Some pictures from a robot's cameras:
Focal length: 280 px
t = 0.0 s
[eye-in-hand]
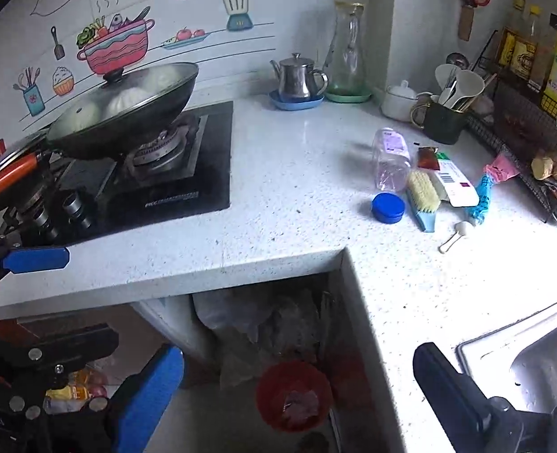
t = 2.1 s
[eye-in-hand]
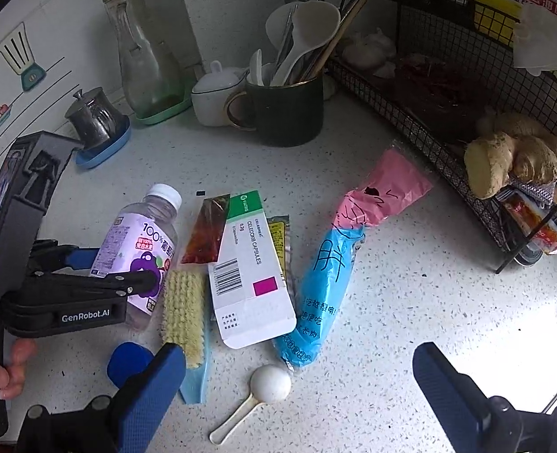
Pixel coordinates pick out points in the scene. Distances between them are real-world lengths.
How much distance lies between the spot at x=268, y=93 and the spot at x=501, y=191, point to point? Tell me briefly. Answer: Somewhere around 24.6 cm.
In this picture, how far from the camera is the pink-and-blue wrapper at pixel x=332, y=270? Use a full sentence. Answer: The camera is 18.8 cm from the pink-and-blue wrapper at pixel x=332, y=270.
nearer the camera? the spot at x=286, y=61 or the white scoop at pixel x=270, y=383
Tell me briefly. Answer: The white scoop at pixel x=270, y=383.
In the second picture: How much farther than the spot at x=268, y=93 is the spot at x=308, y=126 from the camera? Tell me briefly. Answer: 4.2 cm, approximately.
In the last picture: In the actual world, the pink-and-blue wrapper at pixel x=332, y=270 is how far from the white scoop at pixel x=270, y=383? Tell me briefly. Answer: I get 9.4 cm.
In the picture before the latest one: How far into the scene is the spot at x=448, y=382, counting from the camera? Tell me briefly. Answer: 6.4 cm from the camera.
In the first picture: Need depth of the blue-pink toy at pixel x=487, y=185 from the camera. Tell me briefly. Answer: Approximately 33.9 cm.
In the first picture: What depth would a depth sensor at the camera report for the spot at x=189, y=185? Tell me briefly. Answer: I'd say 41.8 cm.
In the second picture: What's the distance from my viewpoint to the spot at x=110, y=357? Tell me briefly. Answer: Estimated at 18.7 cm.
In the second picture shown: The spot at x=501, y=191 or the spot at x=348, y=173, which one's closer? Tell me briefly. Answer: It's the spot at x=501, y=191.
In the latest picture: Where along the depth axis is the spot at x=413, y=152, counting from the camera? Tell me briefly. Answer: It's roughly 30.0 cm from the lens.
